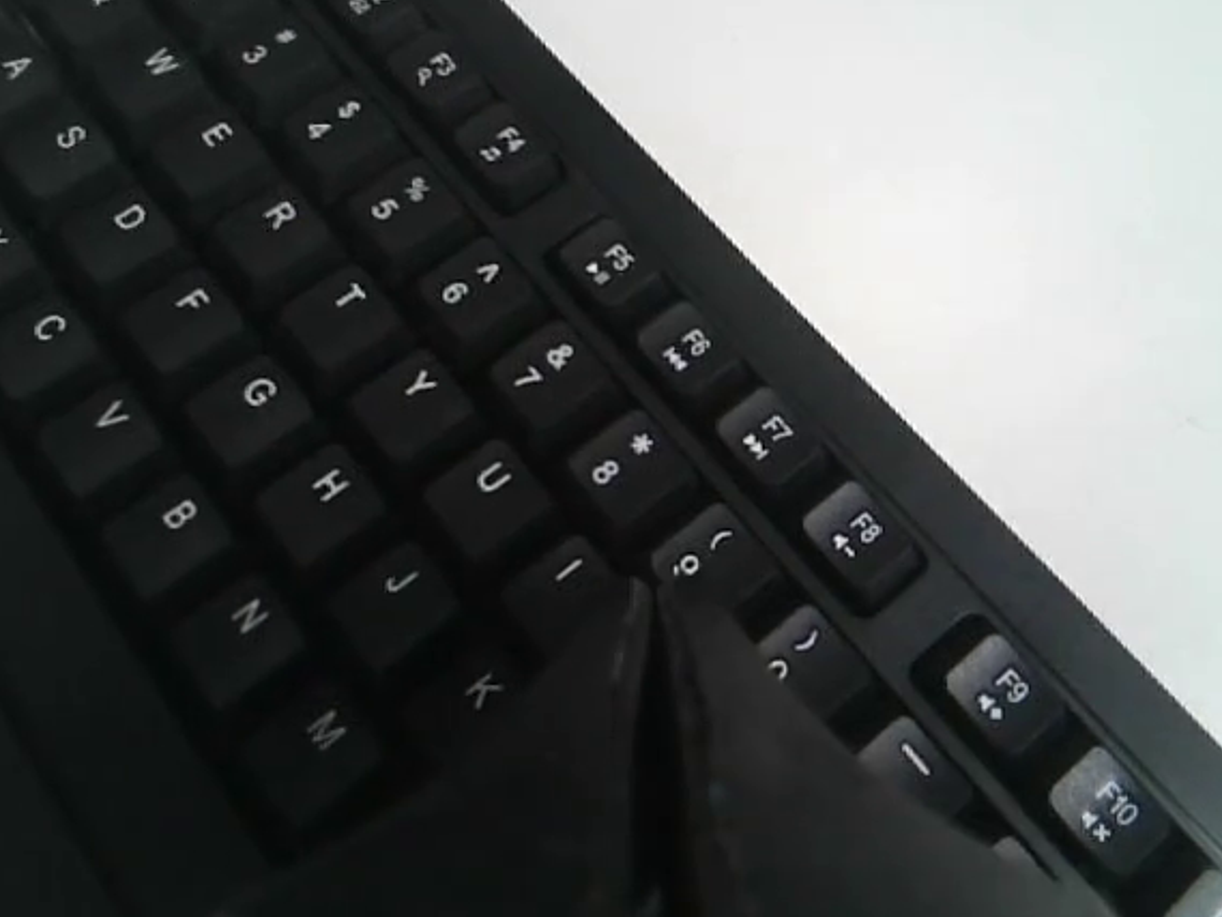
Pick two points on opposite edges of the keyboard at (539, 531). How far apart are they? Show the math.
Physical size ≈ 10.2 cm
Opposite edges: (219, 784), (777, 344)
Size in the image = sqrt((777 - 219)^2 + (784 - 344)^2) = 711 px
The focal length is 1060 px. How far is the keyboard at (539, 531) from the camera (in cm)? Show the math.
Depth = focal length * physical size / size in the image = 1060 * 10.2 / 711 = 15.2 cm
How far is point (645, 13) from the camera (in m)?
0.222
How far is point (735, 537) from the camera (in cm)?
15.4
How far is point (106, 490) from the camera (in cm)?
15.6
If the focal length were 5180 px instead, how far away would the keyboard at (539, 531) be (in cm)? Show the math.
Depth = focal length * physical size / size in the image = 5180 * 10.2 / 711 = 74.3 cm
